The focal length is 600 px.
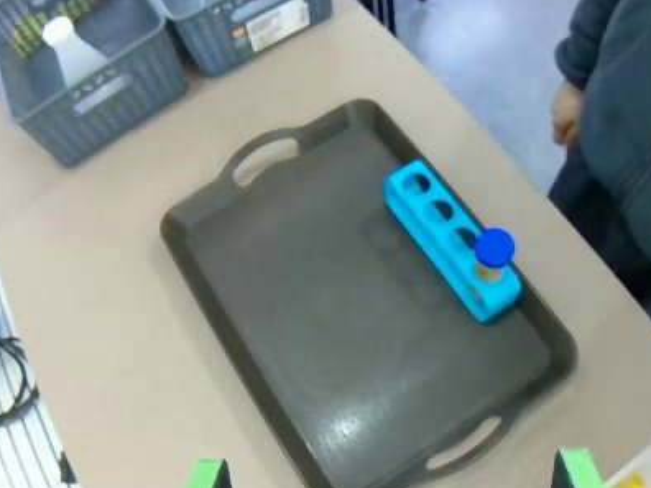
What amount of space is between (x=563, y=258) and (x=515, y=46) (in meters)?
1.49

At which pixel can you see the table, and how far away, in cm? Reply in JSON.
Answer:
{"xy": [106, 222], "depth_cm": 70.3}

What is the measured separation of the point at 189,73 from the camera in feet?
2.58

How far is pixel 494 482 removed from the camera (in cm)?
50.8

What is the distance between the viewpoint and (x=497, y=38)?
6.187 ft

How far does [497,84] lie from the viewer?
180.1cm

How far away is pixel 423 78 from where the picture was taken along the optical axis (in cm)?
72.1

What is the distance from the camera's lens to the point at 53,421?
1.989 feet

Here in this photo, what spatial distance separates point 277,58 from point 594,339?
0.53 metres

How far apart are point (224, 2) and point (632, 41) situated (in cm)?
45.3

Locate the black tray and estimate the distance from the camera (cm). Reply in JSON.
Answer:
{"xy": [336, 372], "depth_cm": 57.5}

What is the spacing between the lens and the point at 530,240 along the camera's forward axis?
60.6 centimetres

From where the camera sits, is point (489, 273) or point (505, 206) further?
point (505, 206)

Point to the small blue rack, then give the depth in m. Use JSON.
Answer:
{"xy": [454, 244], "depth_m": 0.561}

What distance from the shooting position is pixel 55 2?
2.712 ft

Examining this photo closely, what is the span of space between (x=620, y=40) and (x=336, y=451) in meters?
0.49

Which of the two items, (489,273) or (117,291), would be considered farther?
(117,291)

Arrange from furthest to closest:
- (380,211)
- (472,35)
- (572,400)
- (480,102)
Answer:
(472,35)
(480,102)
(380,211)
(572,400)

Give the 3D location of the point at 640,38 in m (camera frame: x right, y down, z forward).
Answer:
(0.285, -0.198, 0.479)

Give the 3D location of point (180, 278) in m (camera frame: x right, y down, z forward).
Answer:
(-0.163, 0.036, 0.653)
